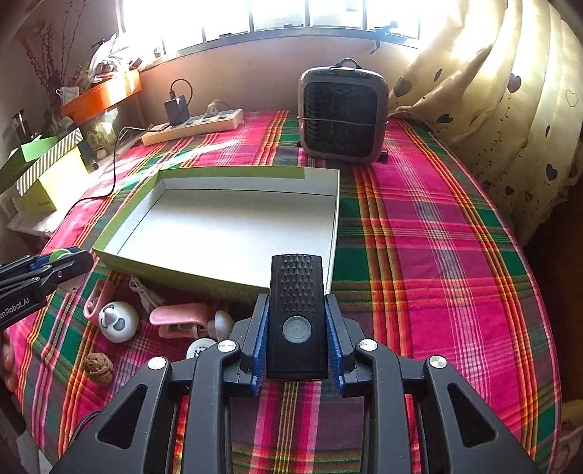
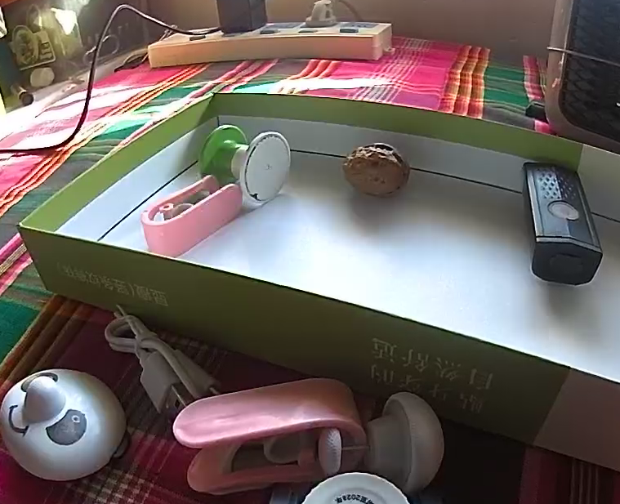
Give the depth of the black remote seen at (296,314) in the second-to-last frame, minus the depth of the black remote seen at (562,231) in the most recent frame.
-6.9 centimeters.

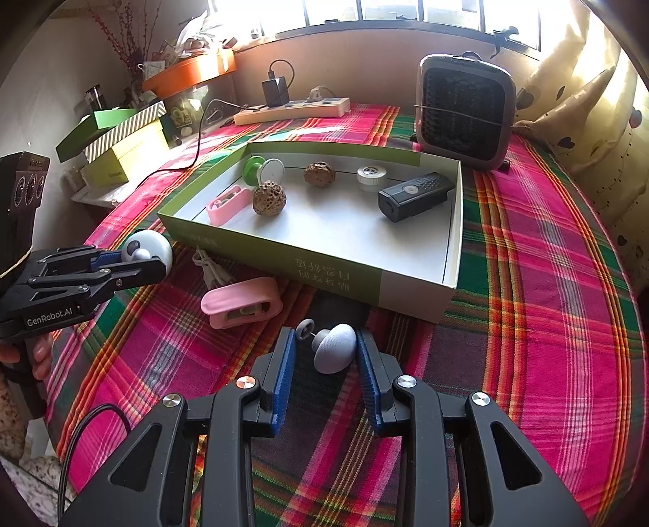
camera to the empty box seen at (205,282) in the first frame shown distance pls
About 15.8 centimeters.

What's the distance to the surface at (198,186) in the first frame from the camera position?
About 28.4 centimeters.

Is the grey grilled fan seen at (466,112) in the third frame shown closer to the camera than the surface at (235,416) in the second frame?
No.

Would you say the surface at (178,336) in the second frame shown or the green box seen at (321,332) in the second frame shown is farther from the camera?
The surface at (178,336) in the second frame shown.

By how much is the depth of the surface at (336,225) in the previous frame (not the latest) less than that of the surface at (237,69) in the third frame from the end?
26.6 centimeters.

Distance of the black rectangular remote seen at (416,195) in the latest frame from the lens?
About 17.4 centimeters.

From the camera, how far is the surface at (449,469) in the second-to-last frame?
About 12.5 centimeters.

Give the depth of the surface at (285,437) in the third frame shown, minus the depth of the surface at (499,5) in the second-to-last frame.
-41.2 centimeters.

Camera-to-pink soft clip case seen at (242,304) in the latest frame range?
About 13.2 centimeters.

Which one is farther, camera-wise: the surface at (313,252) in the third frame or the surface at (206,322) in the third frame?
The surface at (206,322) in the third frame.

